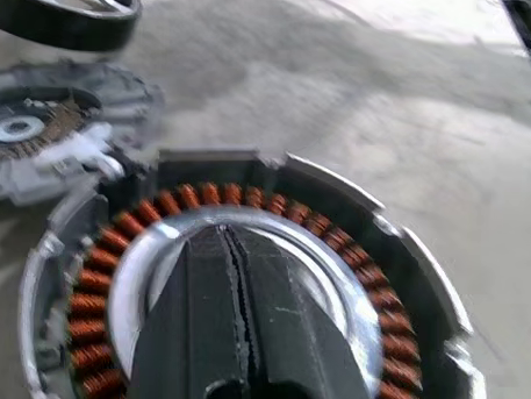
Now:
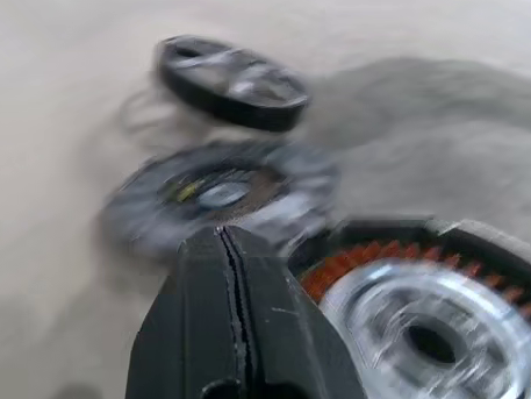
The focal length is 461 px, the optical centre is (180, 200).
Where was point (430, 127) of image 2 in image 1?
[279, 51]
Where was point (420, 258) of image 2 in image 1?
[242, 203]
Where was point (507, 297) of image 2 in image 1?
[331, 245]
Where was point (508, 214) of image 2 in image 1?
[346, 146]
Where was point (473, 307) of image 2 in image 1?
[293, 259]
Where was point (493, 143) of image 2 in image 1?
[339, 70]
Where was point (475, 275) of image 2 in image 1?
[300, 220]
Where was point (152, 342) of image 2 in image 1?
on the gripper
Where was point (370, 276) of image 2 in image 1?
[180, 231]
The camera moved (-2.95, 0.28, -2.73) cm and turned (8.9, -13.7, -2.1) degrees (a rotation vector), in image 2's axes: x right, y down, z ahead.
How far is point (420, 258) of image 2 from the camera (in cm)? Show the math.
In image 1: (242, 203)
Lens distortion: small
Corrected for the turn = (242, 203) rotated by (-8.9, 13.7, 2.1) degrees = (361, 283)
Parallax in x = 361 - 420 = -59 px
Pixels from centre = 361 - 180 = 181 px
Depth = (focal length * move right - pixels from centre * move ahead) / parallax = (461 * (-2.95) - 181 * (-2.73)) / (-59) = (-1359.95 - (-494.13)) / (-59) = -865.82 / (-59) = 14.7 cm
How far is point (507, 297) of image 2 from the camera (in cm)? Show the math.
In image 1: (331, 245)
Lens distortion: small
Corrected for the turn = (331, 245) rotated by (-8.9, 13.7, 2.1) degrees = (470, 338)
Parallax in y = 338 - 297 = 41 px
Pixels from centre = 338 - 200 = 138 px
Depth = (focal length * move down - pixels from centre * move ahead) / parallax = (461 * 0.28 - 138 * (-2.73)) / 41 = (129.08 - (-376.74)) / 41 = 505.82 / 41 = 12.3 cm
